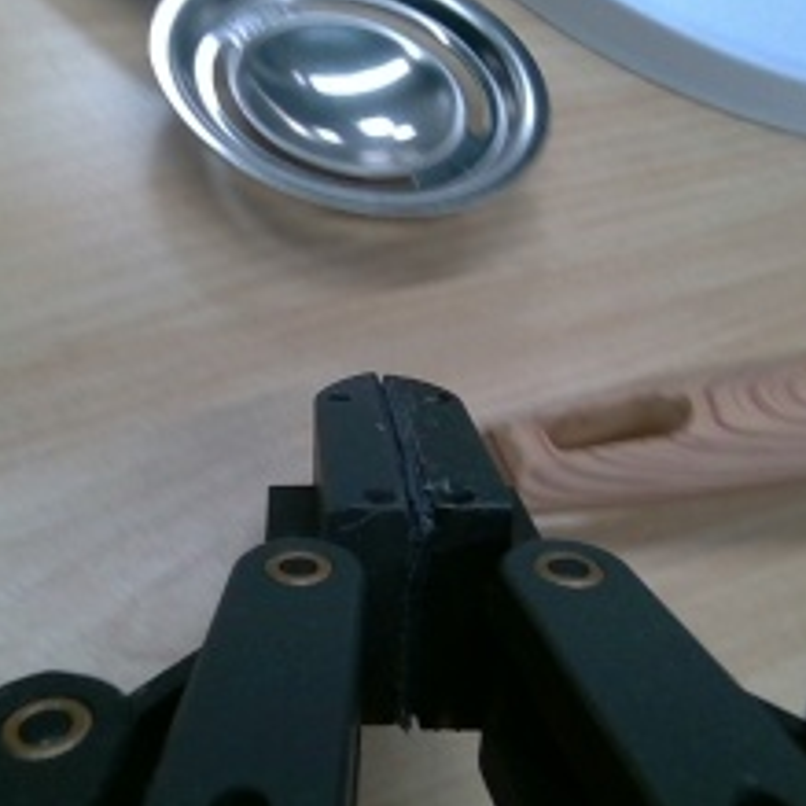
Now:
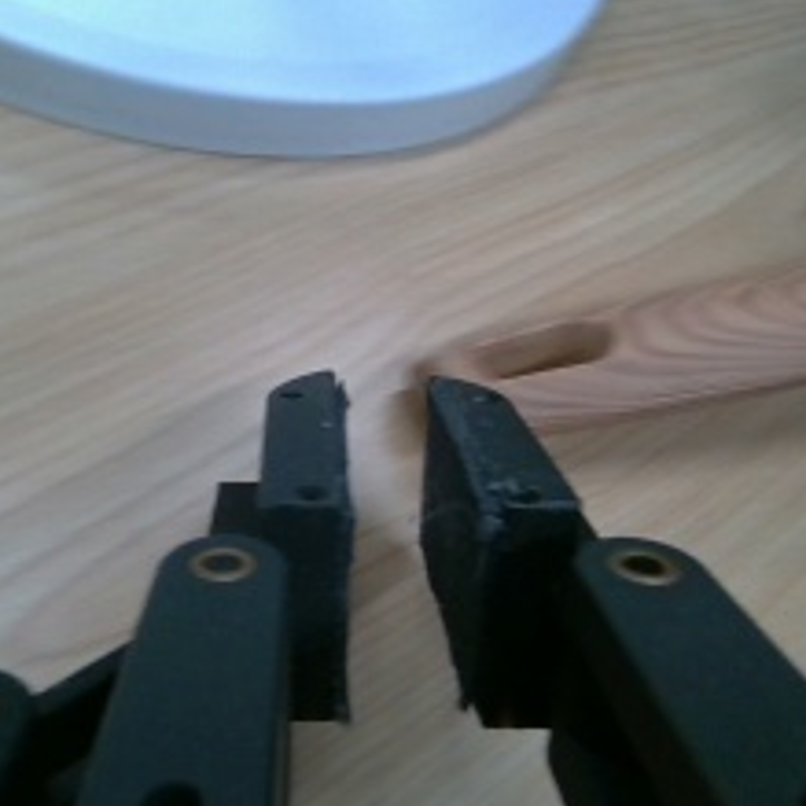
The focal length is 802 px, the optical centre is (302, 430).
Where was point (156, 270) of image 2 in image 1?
[790, 209]
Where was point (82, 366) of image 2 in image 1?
[762, 261]
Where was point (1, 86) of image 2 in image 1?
[676, 76]
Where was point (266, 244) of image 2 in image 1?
out of view
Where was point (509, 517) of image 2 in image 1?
on the gripper
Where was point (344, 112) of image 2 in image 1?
out of view
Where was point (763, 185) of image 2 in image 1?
out of view
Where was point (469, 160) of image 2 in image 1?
out of view
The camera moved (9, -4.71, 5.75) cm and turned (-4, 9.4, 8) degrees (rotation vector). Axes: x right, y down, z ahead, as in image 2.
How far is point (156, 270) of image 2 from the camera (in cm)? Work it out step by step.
Match in image 1: (790, 209)
Lens distortion: small
Corrected for the turn = (790, 209) rotated by (4, -9.4, -8) degrees = (598, 113)
Disparity in x = 598 − 156 = 442 px
Pixels from centre = 598 − 302 = 296 px
Depth = (focal length × move right − pixels from centre × move ahead) / disparity = (802 × 9 − 296 × 5.75) / 442 = (7218 − 1702) / 442 = 5516 / 442 = 12.5 cm
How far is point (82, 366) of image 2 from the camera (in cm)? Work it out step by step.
Match in image 1: (762, 261)
Lens distortion: small
Corrected for the turn = (762, 261) rotated by (4, -9.4, -8) degrees = (579, 166)
Disparity in x = 579 − 82 = 497 px
Pixels from centre = 579 − 302 = 277 px
Depth = (focal length × move right − pixels from centre × move ahead) / disparity = (802 × 9 − 277 × 5.75) / 497 = (7218 − 1592.75) / 497 = 5625.25 / 497 = 11.3 cm
